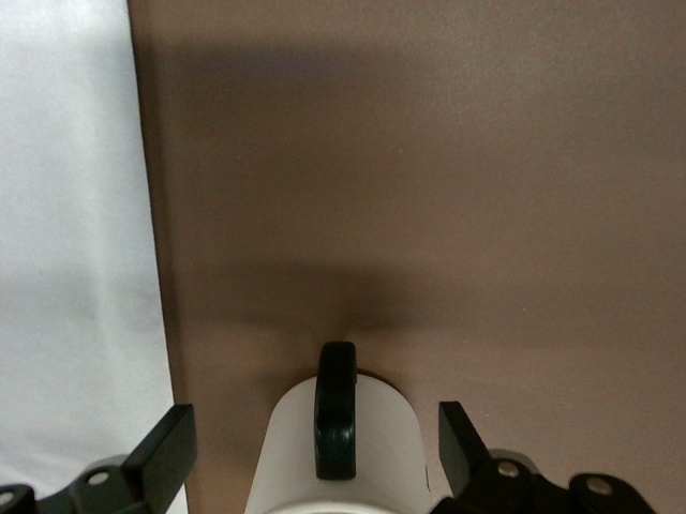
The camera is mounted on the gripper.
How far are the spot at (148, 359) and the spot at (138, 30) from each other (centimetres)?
16.8 centimeters
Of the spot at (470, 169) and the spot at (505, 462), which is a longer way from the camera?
the spot at (470, 169)
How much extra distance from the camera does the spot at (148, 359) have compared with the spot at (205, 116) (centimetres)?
5.0 centimeters
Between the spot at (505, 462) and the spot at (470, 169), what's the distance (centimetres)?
12.7 centimeters
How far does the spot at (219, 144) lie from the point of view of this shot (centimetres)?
19.1 centimeters
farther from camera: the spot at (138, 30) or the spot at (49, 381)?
the spot at (49, 381)
